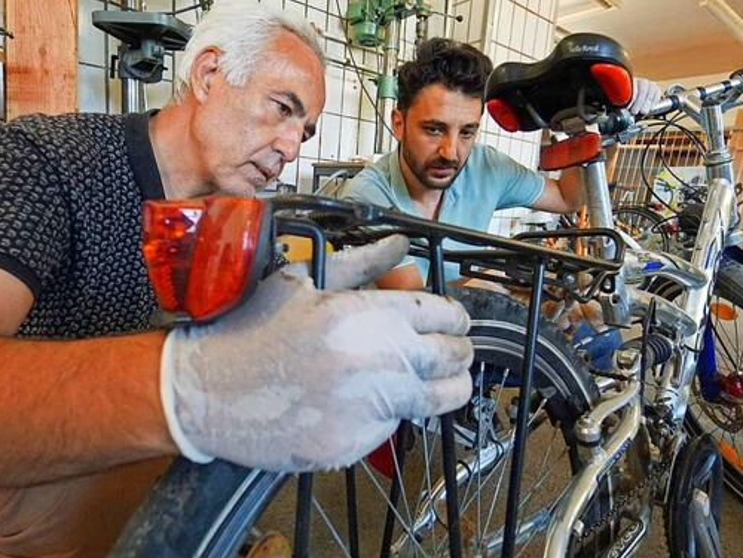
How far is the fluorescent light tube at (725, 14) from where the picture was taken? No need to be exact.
133 inches.
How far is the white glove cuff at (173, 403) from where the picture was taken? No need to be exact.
15 inches.
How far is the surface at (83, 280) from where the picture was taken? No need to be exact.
27 inches.
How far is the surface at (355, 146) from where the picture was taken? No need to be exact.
84 inches.
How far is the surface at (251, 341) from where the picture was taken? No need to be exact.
15 inches.
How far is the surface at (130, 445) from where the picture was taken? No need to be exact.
15 inches.
